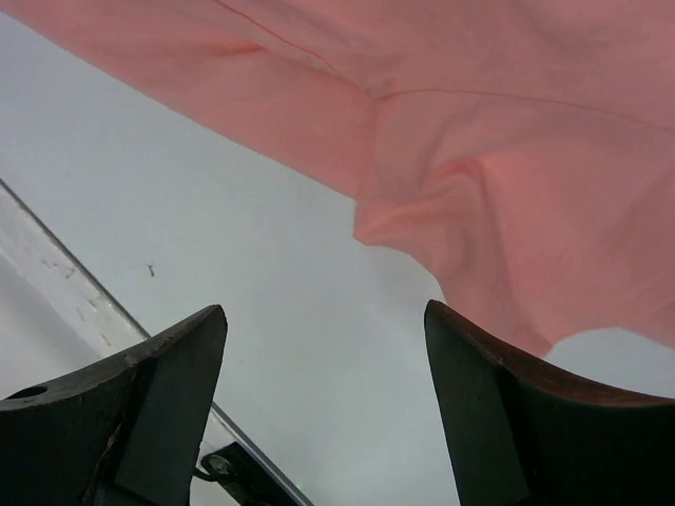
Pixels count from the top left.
**Question:** depth of point (650,322)
A: 0.109 m B: 0.239 m
**Answer:** B

**Question:** For this image, is point (407,66) less than 0.5 m away from the camera?
A: No B: Yes
**Answer:** B

**Question:** How far away does point (420,390) sit from the point where this was shot?
A: 0.323 m B: 0.156 m
**Answer:** A

**Question:** Which has more distance from the camera: point (382,290) or point (365,164)?
A: point (365,164) B: point (382,290)
**Answer:** B

**Question:** Depth estimate for point (218,130), please.
A: 0.141 m B: 0.282 m C: 0.199 m
**Answer:** B

**Question:** Less than 0.2 m from the camera: is that where point (403,395) is?
A: No B: Yes
**Answer:** A

